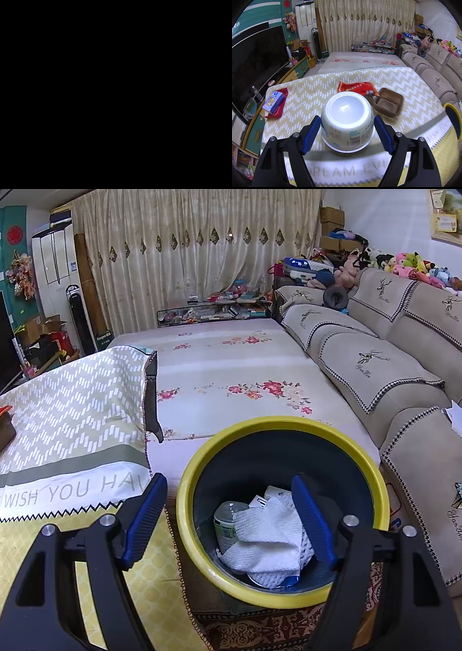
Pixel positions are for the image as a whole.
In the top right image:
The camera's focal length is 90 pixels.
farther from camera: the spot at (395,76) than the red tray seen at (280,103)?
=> yep
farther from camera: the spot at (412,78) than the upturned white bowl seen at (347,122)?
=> yep
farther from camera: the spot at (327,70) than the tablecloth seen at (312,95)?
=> yep
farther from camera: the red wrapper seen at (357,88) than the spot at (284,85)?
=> nope
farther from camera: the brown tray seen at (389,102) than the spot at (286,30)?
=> nope
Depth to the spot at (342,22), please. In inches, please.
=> 73.8 in from the camera.
